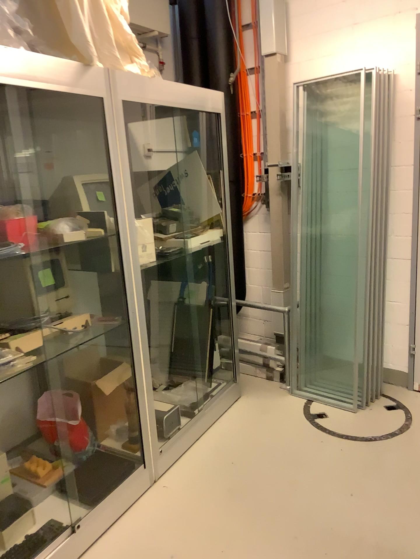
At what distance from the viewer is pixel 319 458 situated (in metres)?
2.46

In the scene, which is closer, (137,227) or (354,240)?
(137,227)

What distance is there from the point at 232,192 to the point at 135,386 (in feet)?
6.08

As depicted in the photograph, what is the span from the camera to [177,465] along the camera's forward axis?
251 cm

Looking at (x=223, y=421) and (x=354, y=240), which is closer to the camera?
(x=223, y=421)

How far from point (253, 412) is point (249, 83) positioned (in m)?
2.36

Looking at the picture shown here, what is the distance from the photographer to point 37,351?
188 cm

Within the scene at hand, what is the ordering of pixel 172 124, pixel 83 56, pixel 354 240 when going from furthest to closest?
1. pixel 354 240
2. pixel 172 124
3. pixel 83 56

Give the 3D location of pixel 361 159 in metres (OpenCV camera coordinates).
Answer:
(0.90, -0.68, 2.76)

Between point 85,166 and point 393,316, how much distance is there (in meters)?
2.26

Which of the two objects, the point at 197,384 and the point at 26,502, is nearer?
the point at 26,502

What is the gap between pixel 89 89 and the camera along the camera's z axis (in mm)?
1897

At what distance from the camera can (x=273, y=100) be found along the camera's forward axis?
3379 millimetres

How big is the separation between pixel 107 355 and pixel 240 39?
2447mm

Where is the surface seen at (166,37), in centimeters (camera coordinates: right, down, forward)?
(-31, -172, 338)

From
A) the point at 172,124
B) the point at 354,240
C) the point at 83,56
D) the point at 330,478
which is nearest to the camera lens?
the point at 83,56

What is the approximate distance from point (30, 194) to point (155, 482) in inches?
63.9

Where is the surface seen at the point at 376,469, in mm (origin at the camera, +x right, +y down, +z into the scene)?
(840, 987, 2342)

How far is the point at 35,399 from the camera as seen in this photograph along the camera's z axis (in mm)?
2529

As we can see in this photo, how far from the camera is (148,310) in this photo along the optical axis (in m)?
3.33

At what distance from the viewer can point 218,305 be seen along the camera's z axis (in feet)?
10.8

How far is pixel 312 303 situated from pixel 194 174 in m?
1.27

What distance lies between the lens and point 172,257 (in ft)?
10.3
